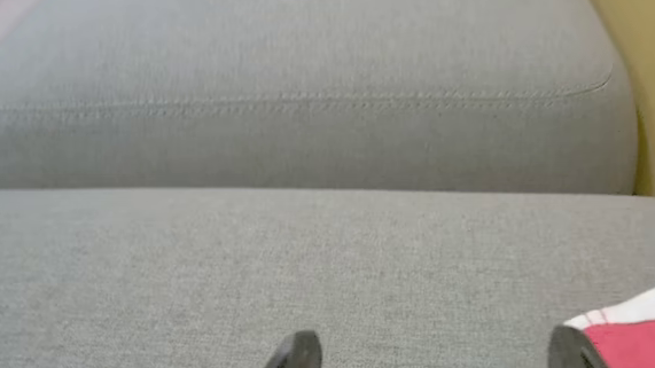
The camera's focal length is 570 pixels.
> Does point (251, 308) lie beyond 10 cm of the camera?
yep
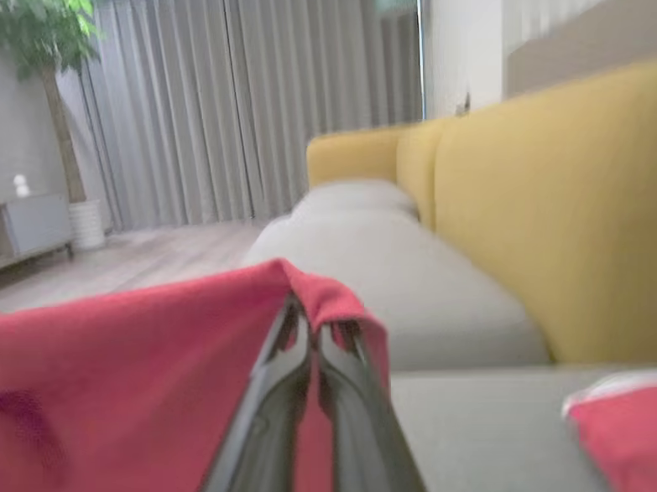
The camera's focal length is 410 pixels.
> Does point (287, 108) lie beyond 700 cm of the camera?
nope
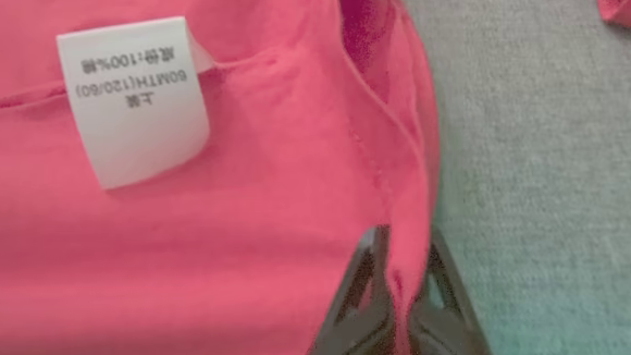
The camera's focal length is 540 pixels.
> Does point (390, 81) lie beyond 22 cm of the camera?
nope
